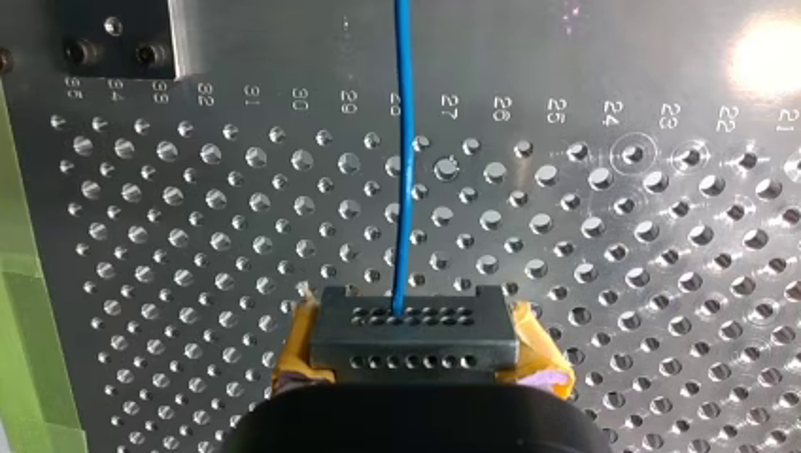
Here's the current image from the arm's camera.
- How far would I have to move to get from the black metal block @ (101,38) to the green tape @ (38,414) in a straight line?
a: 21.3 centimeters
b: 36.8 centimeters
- a: 21.3 centimeters
